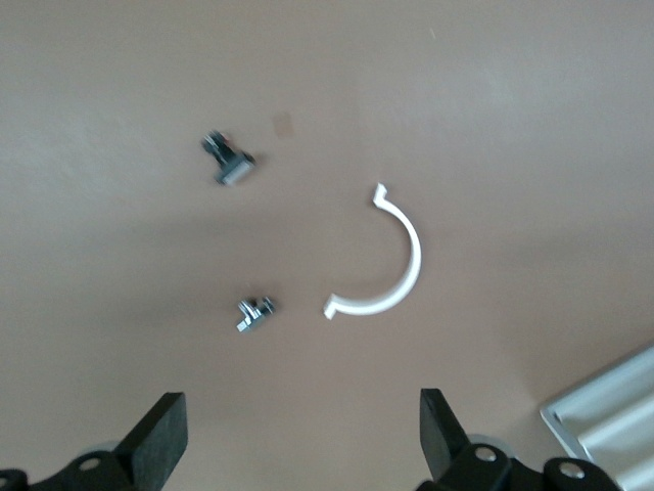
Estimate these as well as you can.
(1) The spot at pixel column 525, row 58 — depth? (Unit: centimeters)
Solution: Around 48.9 centimeters.
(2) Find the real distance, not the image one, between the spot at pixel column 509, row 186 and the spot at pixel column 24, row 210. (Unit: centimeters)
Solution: Around 66.7 centimeters.
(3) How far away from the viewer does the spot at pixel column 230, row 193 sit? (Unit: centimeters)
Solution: Around 53.6 centimeters.
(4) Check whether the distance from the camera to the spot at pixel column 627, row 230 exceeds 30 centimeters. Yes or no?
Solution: Yes.
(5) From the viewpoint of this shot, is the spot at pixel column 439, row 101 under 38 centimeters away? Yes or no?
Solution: No.
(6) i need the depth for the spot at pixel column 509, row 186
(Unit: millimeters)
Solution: Around 525 millimeters.
